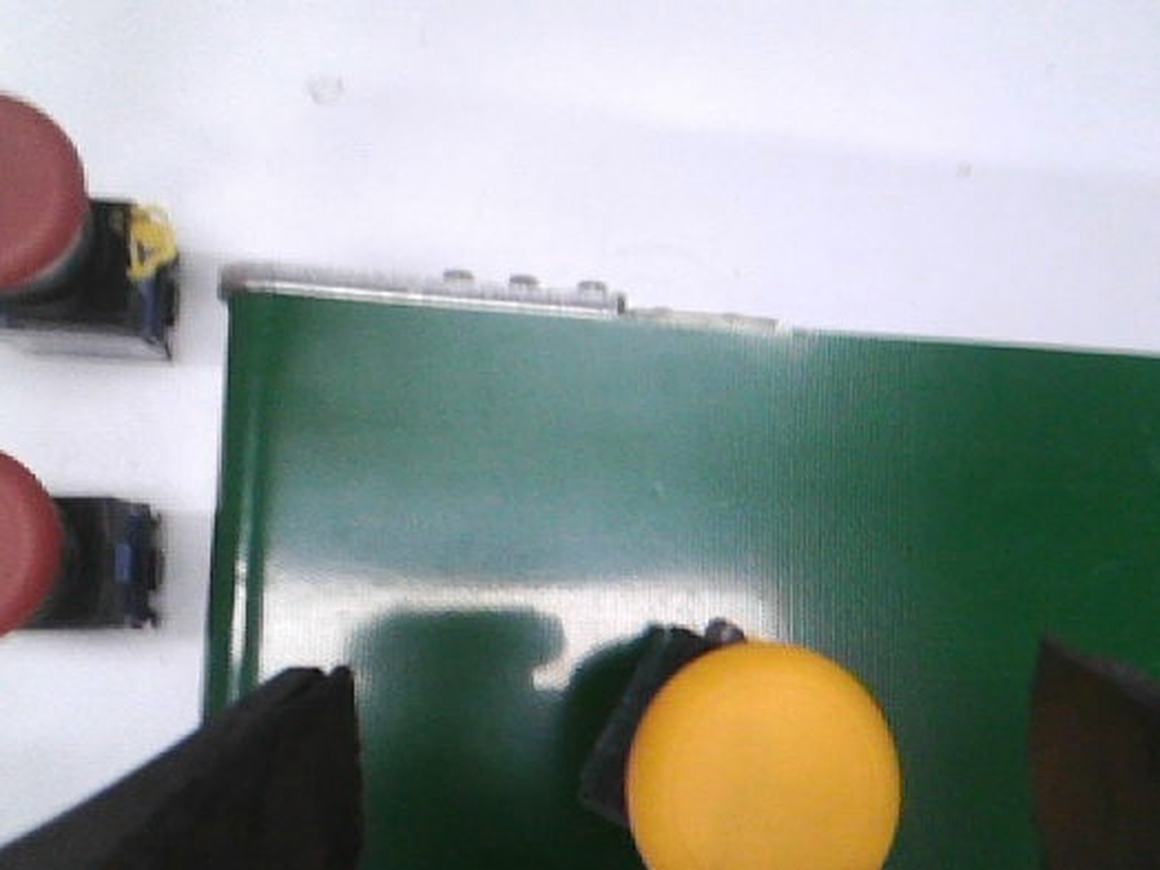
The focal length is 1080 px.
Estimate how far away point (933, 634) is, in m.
0.230
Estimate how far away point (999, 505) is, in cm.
23.5
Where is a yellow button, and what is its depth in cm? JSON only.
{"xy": [762, 769], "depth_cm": 14.1}
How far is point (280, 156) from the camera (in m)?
0.285
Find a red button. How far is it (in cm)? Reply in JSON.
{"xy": [18, 510], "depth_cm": 19.6}
